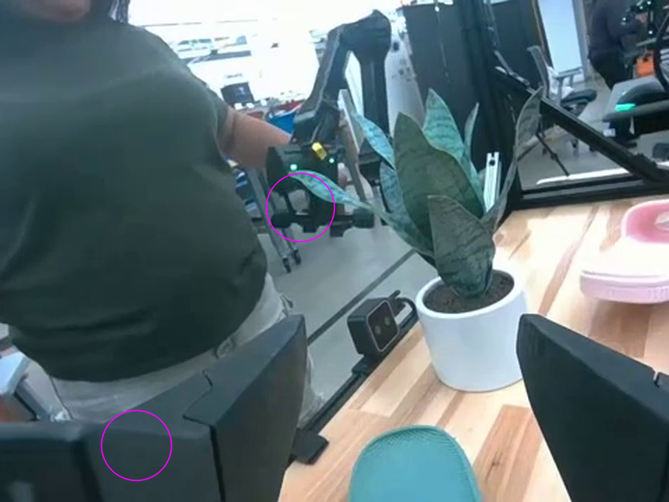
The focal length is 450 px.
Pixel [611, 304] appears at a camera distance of 424 millimeters.
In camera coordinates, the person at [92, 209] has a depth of 460 millimeters.
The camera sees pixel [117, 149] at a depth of 468 millimeters.
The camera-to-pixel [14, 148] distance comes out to 424 millimeters.
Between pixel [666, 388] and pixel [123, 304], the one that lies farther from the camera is pixel [123, 304].
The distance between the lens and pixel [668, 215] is 469 millimeters.
